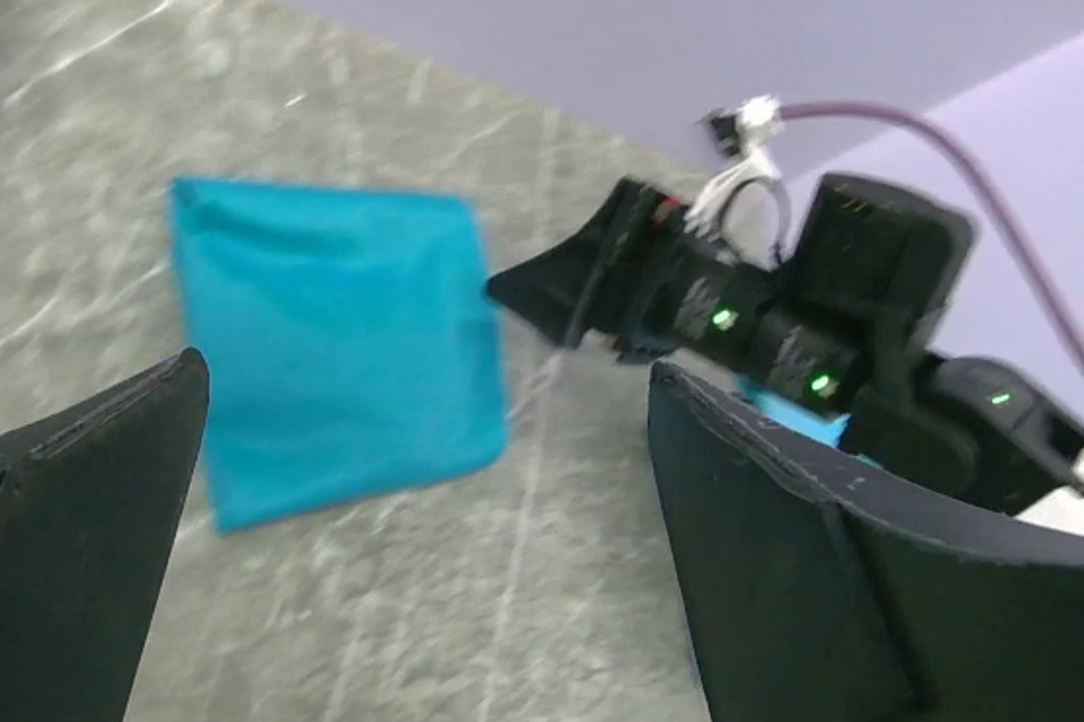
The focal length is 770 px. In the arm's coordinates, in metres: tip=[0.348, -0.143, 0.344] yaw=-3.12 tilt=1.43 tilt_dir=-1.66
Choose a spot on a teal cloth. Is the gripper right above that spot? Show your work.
Teal cloth: at (343, 319)
Spot straight below the gripper: (60, 573)
Gap right in the image: about 0.124 m
Gap up in the image: about 0.163 m
Image right, in the arm's axes = (cos(yaw), sin(yaw)) = (cos(-3.12), sin(-3.12)) = (-1.000, -0.022)
Image up, in the arm's axes = (-sin(yaw), cos(yaw)) = (0.022, -1.000)
Move = gap right * image right + gap up * image up = 0.124 * (-1.000, -0.022) + 0.163 * (0.022, -1.000) = (-0.120, -0.166) m
Goal = tip + move = (0.348, -0.143) + (-0.120, -0.166) = (0.228, -0.309) m
Length of the move = sqrt((-0.120)^2 + (-0.166)^2) = 0.205 m
Lined up (within 0.02 m)? 0.205 >= 0.02, so no
